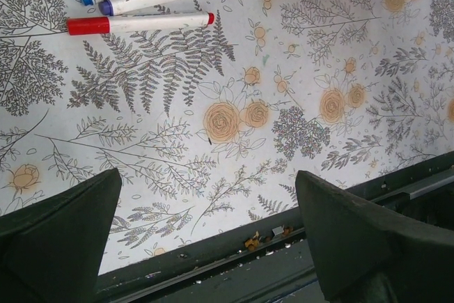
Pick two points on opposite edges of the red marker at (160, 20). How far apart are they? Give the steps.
Physical span ≈ 12.1 cm
Endpoints: (68, 27), (213, 17)
Span in pixels = sqrt((213 - 68)^2 + (27 - 17)^2) = 145 px
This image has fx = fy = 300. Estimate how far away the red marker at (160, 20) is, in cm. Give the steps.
Depth = focal length * physical span / span in pixels = 300 * 12.1 / 145 = 25.0 cm
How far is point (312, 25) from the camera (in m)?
0.33
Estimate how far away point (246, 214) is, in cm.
32.0
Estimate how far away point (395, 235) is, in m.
0.07
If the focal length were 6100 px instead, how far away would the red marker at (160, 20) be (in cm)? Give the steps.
Depth = focal length * physical span / span in pixels = 6100 * 12.1 / 145 = 509.0 cm
